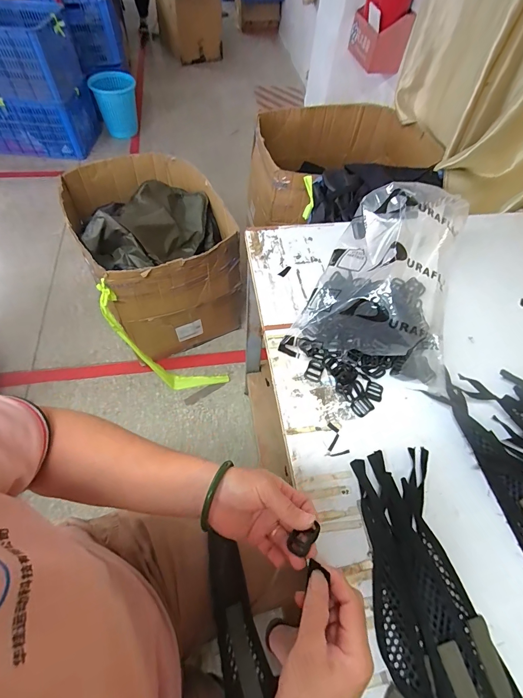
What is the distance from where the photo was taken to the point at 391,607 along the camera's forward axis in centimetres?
38.1

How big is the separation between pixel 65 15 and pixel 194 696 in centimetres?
266.8

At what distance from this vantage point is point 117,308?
1.03 metres

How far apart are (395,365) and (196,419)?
88.3cm

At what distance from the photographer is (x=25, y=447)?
0.29 meters

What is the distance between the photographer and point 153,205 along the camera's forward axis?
1110mm

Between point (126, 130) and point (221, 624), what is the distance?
2.54 m

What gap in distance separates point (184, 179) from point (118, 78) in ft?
4.37

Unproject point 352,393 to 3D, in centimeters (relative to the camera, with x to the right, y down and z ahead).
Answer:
(14.5, 7.0, 52.8)

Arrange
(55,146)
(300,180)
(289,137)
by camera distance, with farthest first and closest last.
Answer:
(55,146)
(289,137)
(300,180)

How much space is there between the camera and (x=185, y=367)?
4.503 feet

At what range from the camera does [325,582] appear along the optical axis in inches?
11.91

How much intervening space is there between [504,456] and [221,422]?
3.077 feet

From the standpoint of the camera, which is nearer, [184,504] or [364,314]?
[184,504]

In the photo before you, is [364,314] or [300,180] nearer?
[364,314]

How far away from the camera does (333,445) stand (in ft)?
1.59

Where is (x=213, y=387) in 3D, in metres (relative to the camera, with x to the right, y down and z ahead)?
(-0.191, 0.150, 1.313)

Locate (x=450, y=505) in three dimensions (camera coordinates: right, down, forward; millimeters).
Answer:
(253, 210, 448)

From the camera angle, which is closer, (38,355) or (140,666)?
(140,666)

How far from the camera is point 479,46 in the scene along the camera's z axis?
3.668 feet

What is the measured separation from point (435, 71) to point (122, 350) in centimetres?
158.5

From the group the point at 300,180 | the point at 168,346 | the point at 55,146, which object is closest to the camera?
the point at 300,180

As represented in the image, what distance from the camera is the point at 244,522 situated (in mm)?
354
